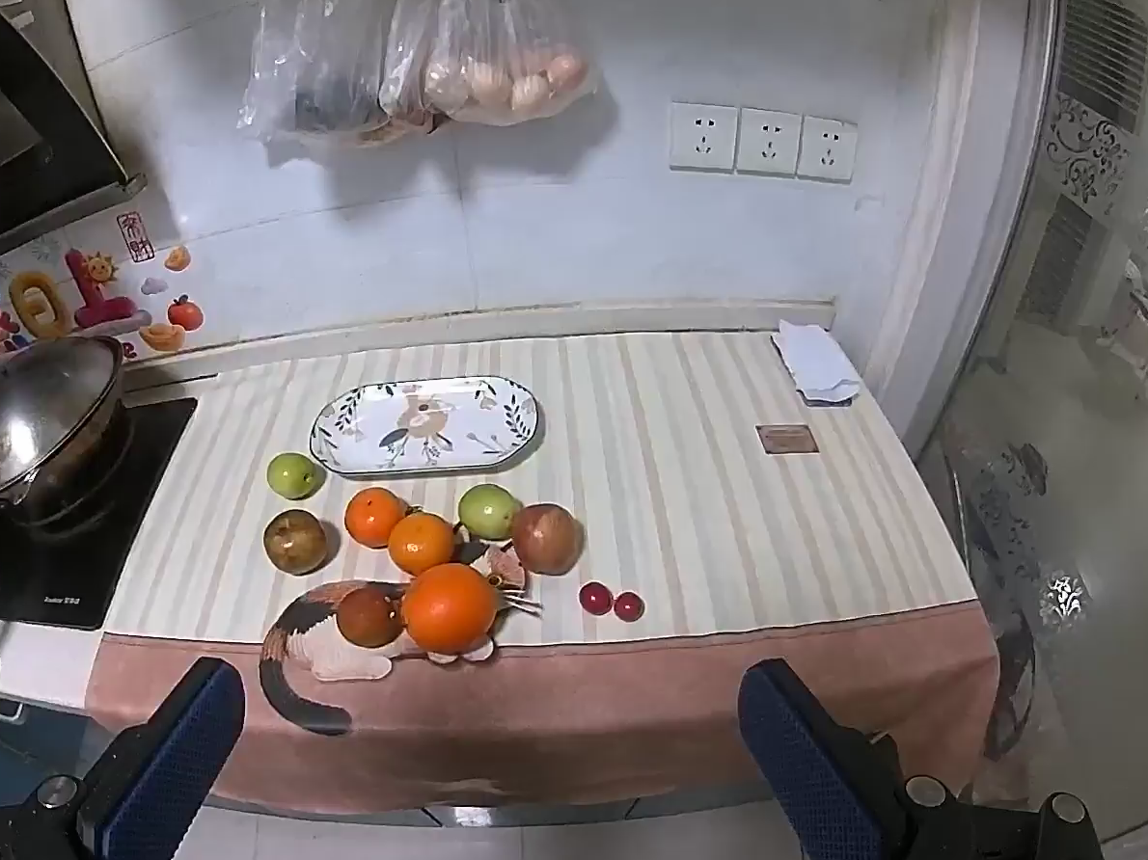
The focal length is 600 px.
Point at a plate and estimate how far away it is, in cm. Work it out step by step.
Location: (449, 422)
Edges: (311, 432), (537, 419)
Apparent size = sqrt((537 - 311)^2 + (432 - 419)^2) = 226 px
Physical size: about 28.1 cm
Distance = focal length * physical size / apparent size = 600 * 28.1 / 226 = 74.6 cm
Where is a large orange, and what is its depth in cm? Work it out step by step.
Location: (449, 604)
Edges: (416, 642), (482, 576)
Apparent size = sqrt((482 - 416)^2 + (642 - 576)^2) = 93 px
Physical size: about 8.2 cm
Distance = focal length * physical size / apparent size = 600 * 8.2 / 93 = 52.9 cm
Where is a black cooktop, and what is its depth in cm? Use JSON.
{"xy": [58, 570], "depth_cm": 63.9}
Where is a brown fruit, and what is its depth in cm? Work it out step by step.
Location: (545, 535)
Edges: (546, 503), (546, 574)
Apparent size = 574 - 503 = 71 px
Physical size: about 6.7 cm
Distance = focal length * physical size / apparent size = 600 * 6.7 / 71 = 56.6 cm
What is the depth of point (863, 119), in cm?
55.2
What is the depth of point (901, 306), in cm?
64.9
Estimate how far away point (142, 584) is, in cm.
61.9
